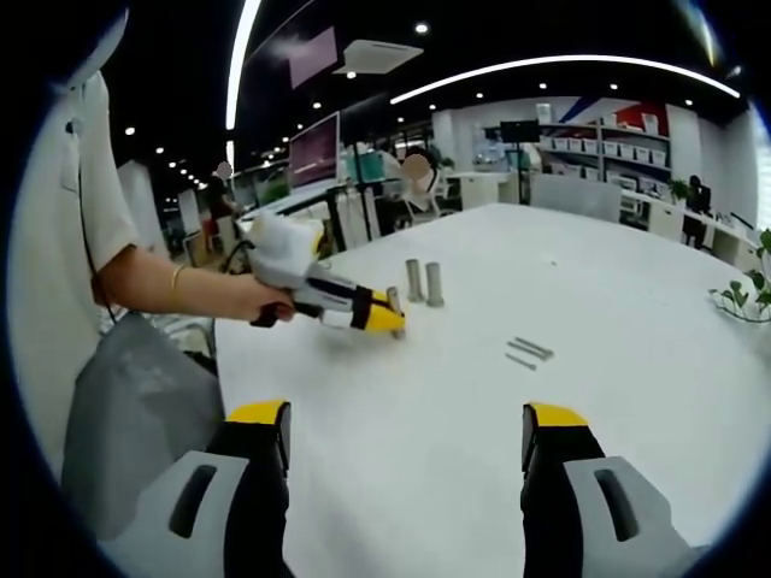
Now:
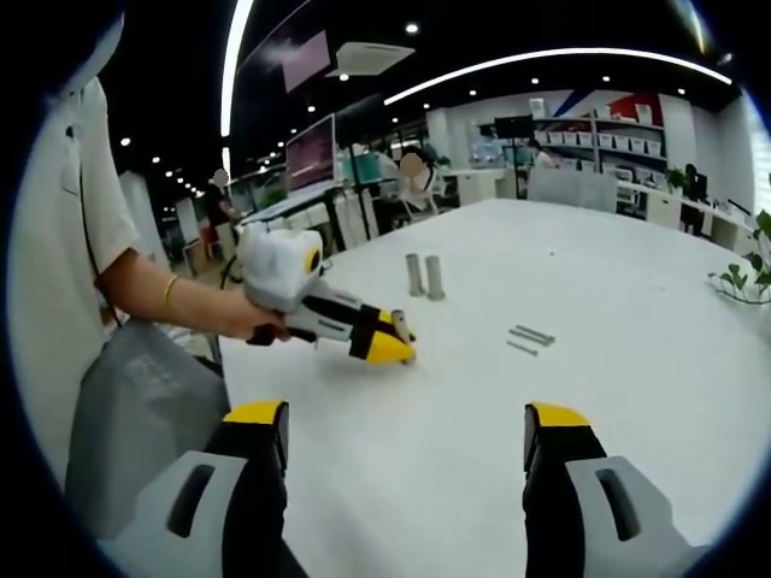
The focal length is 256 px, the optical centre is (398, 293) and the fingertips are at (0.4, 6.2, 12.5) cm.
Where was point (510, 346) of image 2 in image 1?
[508, 358]
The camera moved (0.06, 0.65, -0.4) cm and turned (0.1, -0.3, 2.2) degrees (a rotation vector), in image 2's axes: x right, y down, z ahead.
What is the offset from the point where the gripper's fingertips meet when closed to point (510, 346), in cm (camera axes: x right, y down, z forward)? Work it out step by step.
Match in image 1: (508, 358)
Lens distortion: small
With the camera's turn undone = (508, 358) rotated by (-0.1, 0.3, -2.2) degrees = (512, 354)
Parallax in y = 354 - 346 = 8 px, too small to triangulate
Estimated depth: about 26.0 cm
Right of the camera: about 12.4 cm
Down from the camera: about 5.8 cm
From the fingertips = (right, down, depth) - fingertips = (12.4, 5.8, 26.0) - (0.4, 6.2, 12.5) = (12.0, -0.4, 13.5) cm
Would closing now pinch that exact spot? no
